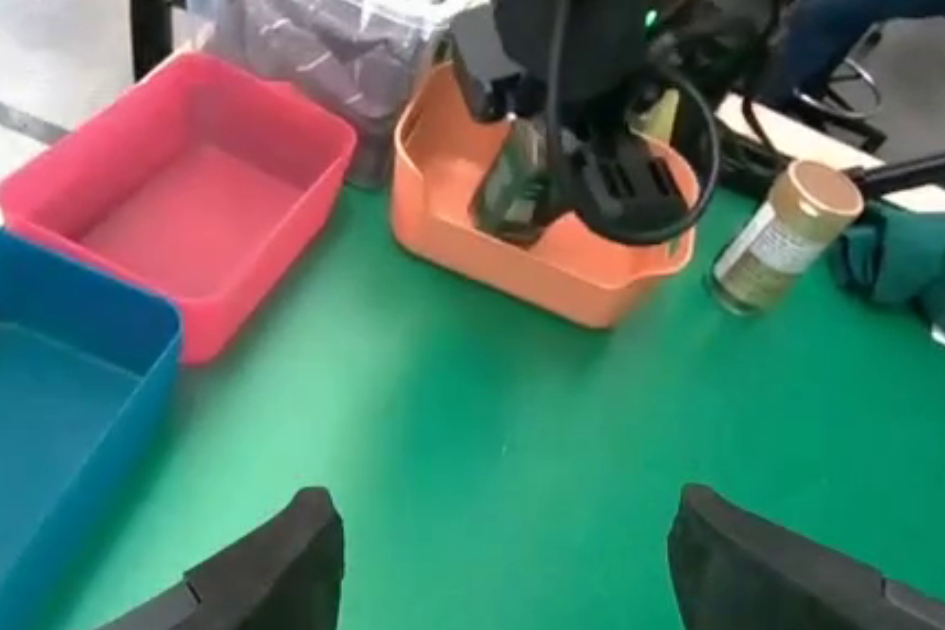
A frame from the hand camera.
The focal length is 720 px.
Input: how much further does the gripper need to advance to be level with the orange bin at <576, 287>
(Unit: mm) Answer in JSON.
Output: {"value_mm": 375}
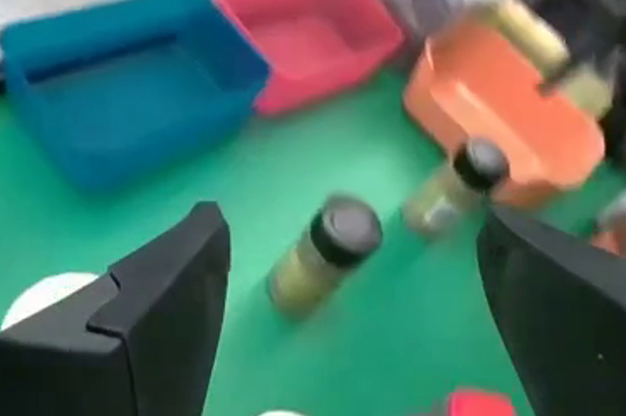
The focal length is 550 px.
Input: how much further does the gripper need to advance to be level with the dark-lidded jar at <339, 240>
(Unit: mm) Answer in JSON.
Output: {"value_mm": 204}
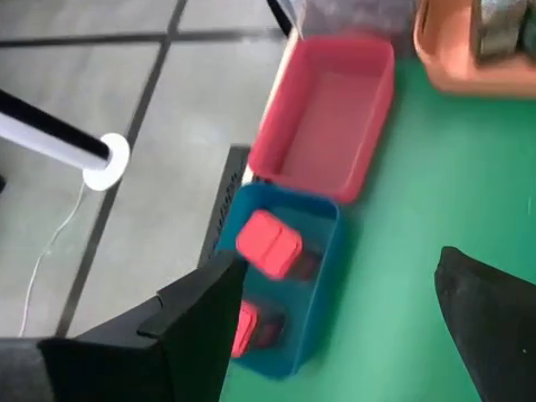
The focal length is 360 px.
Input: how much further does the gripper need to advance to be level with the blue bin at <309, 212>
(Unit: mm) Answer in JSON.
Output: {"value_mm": 320}
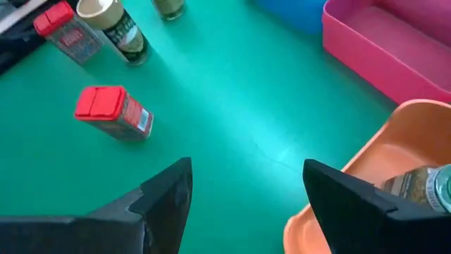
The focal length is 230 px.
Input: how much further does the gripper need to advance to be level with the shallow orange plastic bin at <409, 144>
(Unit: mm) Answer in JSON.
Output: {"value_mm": 145}
